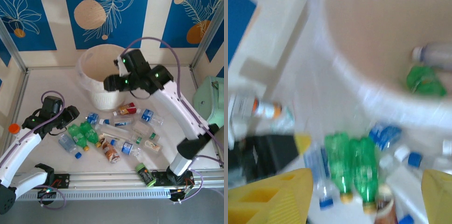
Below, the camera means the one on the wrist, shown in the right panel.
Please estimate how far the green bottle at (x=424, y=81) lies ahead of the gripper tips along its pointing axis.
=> approx. 28.2 centimetres
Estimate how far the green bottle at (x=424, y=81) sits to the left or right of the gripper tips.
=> right by 11.4 centimetres
